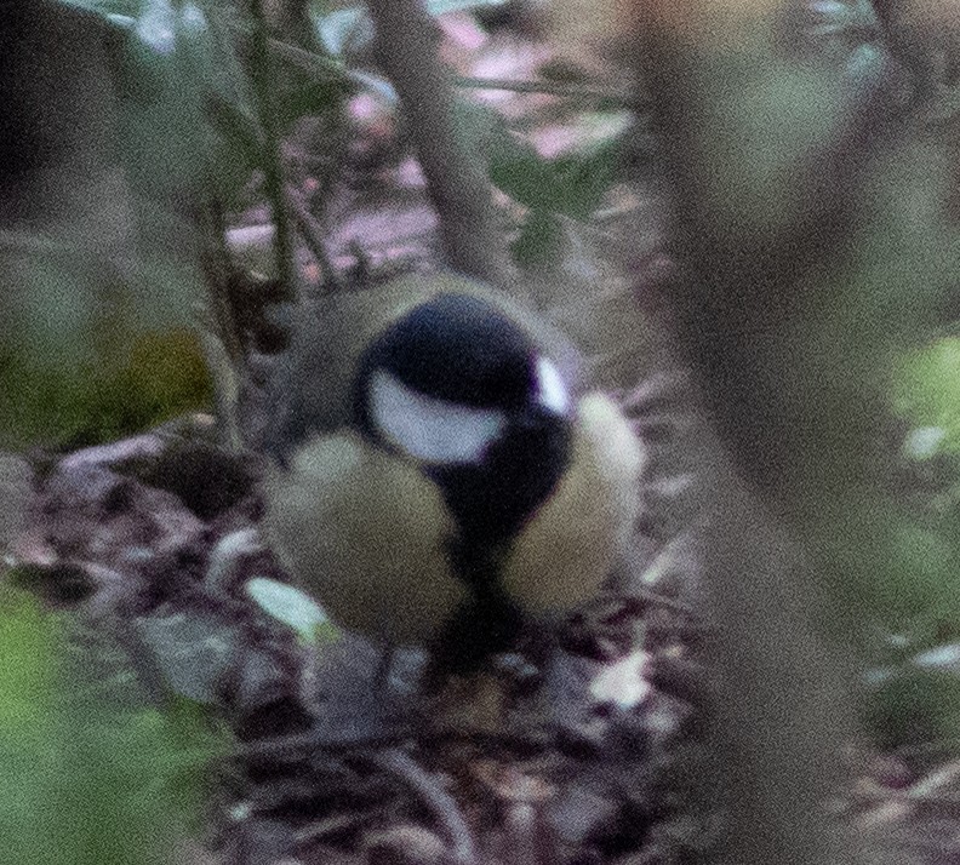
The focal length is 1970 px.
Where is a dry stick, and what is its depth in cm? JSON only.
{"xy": [312, 236], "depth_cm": 43.1}
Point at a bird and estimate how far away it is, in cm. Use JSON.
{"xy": [445, 468], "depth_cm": 33.9}
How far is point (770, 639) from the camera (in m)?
0.221
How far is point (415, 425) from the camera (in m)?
0.340
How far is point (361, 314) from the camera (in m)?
0.378
